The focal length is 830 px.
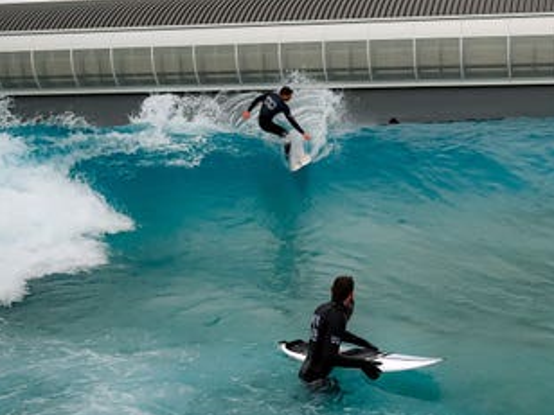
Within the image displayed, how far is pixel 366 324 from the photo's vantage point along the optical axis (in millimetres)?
8821

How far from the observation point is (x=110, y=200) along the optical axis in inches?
546

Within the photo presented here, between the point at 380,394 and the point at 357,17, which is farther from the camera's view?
the point at 357,17

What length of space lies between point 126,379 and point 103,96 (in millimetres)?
19240

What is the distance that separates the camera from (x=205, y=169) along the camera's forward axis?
15.1m

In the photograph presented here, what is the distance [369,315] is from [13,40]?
805 inches

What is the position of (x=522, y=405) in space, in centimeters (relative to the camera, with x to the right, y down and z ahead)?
(203, 164, 669)

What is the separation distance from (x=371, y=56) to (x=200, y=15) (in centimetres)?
542

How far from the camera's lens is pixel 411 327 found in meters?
8.65

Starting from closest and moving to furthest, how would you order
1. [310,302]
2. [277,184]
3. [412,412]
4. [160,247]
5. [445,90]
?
[412,412] < [310,302] < [160,247] < [277,184] < [445,90]

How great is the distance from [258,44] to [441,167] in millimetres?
10088

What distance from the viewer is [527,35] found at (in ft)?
72.5

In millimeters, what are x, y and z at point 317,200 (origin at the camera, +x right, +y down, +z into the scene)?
(697, -121, 14166)

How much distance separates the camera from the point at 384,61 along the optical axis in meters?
23.2

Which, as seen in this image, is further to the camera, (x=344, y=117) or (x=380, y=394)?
(x=344, y=117)

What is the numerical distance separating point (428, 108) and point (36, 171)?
1261 cm

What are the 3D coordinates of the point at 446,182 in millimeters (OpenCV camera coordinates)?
(3082, -458, 14887)

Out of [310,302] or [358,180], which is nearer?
[310,302]

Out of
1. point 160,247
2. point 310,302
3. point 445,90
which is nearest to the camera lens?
point 310,302

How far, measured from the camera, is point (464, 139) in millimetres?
17867

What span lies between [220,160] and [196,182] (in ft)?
3.21

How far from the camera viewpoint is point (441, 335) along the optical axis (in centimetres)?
836

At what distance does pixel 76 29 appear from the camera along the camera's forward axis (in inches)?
1016
